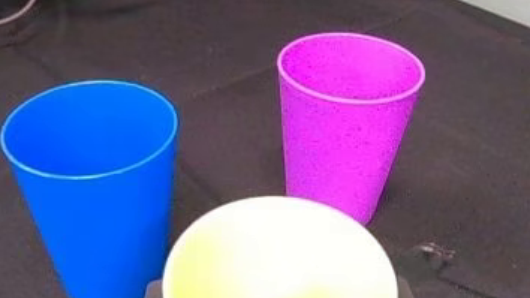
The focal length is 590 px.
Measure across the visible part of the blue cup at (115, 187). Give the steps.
Real span ≈ 5.4 cm
Endpoints: (36, 223), (173, 162)
Span in pixels = √((173 - 36)² + (223 - 162)²) = 150 px
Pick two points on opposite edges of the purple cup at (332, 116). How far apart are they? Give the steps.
Real span ≈ 5.7 cm
Endpoints: (280, 97), (401, 141)
Span in pixels = √((401 - 280)² + (141 - 97)²) = 129 px
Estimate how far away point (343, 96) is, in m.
0.299
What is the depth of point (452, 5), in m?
0.518
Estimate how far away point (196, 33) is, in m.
0.466
